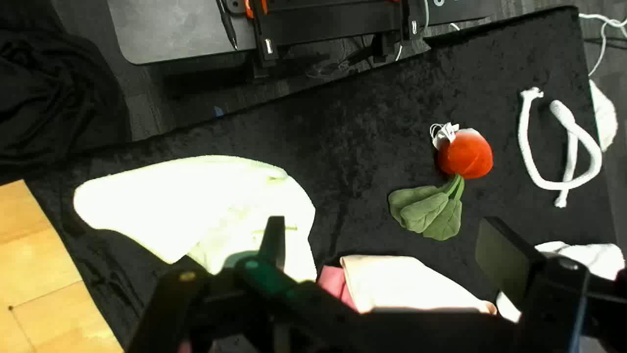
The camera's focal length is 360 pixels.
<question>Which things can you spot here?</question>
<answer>I can see a black cloth, pale crumpled fabrics, a pink cloth, a white rope, a plush radish-like item and dark gripper parts.</answer>
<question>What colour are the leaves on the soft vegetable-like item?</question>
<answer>Green</answer>
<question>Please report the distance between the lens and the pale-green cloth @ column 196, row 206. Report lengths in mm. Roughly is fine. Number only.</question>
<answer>476</answer>
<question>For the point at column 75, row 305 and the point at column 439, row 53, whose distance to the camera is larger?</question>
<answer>point at column 439, row 53</answer>
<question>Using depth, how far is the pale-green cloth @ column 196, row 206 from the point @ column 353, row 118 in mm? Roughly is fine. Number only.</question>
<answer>259</answer>
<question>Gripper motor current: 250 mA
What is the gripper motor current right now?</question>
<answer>250 mA</answer>
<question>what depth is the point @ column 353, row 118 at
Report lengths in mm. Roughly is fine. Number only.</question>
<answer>545</answer>
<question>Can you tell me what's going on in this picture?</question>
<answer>A robot's gripper is over a black velvety cloth on which lie several pieces of fabric, a white rope and a soft radish-like item with green leaves.</answer>
